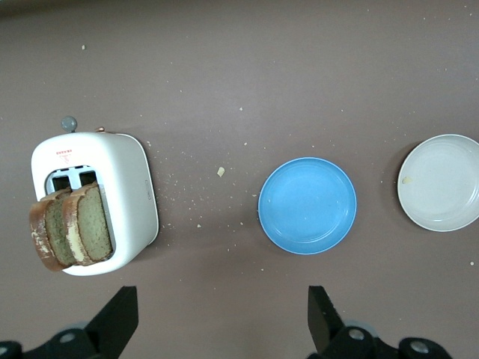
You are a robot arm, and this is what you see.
If the image were mistakenly rotated 180 degrees, which side of centre would the toaster land on, left or right?
=> right
Seen through the back of a slide of this image, which side holds the toaster, right or left?
=> right
